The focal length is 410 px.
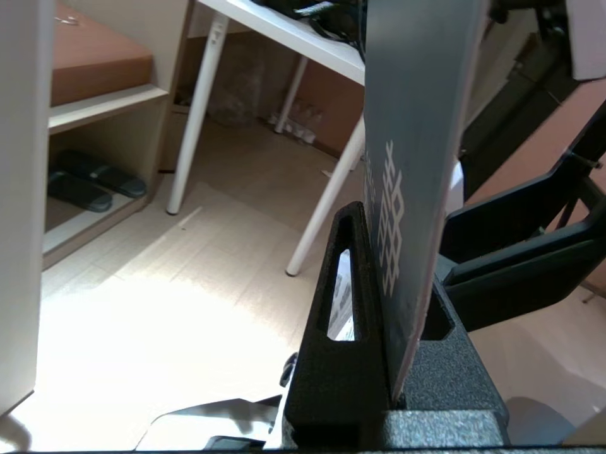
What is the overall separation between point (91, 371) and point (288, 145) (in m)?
1.550

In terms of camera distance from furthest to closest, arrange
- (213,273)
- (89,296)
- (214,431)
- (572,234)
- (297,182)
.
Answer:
(297,182), (213,273), (89,296), (214,431), (572,234)

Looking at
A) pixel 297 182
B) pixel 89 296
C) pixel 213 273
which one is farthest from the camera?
pixel 297 182

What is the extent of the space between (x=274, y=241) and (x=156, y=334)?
0.598 m

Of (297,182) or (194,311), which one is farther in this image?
(297,182)

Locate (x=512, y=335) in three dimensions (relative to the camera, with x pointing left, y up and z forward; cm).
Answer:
(-85.6, -44.6, 160.9)

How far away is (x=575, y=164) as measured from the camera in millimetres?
286

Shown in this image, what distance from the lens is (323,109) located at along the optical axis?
7.077ft

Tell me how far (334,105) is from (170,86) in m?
1.103

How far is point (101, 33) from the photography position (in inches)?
43.22

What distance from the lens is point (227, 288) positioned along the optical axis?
4.228ft

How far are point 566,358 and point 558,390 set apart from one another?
24.0cm

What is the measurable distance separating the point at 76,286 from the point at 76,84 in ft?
1.639

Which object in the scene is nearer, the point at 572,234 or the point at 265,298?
the point at 572,234

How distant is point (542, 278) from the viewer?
23.4 centimetres

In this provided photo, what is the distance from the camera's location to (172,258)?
1293 millimetres

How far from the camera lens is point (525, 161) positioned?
1.995m

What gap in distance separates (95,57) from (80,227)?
0.456 meters

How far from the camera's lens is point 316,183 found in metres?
2.031

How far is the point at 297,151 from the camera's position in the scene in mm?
2221

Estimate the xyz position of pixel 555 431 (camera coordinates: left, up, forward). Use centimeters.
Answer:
(-81.4, -66.2, 125.0)

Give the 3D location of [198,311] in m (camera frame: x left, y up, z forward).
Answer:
(0.294, -0.242, 1.179)

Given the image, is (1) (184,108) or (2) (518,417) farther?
(1) (184,108)
